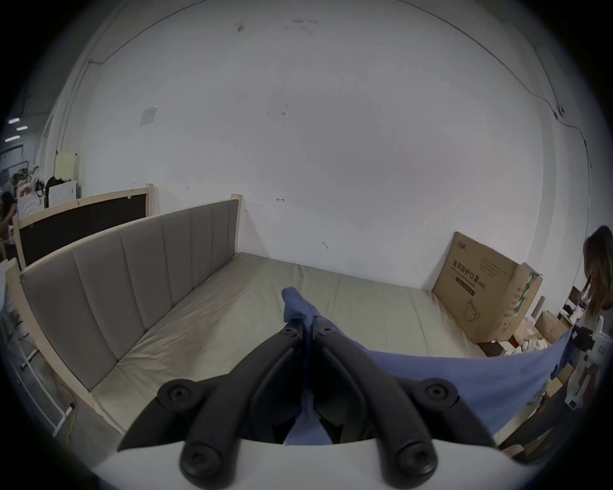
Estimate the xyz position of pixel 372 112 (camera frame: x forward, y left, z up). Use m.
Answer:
(0.880, -0.409, 0.829)

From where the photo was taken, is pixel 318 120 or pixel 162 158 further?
pixel 162 158

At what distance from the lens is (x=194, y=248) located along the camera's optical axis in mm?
682

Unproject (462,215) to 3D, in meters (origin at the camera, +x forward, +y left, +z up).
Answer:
(1.010, -1.153, 0.226)

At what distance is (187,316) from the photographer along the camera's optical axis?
0.558 meters

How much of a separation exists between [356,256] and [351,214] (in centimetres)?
27.9

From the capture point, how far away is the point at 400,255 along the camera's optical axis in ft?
3.775

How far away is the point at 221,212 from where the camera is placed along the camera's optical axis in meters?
0.872

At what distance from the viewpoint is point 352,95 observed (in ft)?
2.806

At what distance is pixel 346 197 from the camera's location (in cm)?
106.8

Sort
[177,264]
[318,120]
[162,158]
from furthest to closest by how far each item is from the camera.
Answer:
[162,158], [318,120], [177,264]

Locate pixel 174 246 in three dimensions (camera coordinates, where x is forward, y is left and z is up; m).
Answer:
(0.544, 0.478, -0.003)

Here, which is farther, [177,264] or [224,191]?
[224,191]

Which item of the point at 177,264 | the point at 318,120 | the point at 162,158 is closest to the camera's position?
the point at 177,264

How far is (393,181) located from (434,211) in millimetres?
375

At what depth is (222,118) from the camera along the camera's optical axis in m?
0.942

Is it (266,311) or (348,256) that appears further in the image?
(348,256)

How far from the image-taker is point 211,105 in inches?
35.68

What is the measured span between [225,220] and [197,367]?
74.8 cm

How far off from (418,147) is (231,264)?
138.4 cm

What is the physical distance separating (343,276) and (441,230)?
0.791 meters

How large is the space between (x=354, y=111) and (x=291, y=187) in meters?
0.630

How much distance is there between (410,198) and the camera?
1028 millimetres
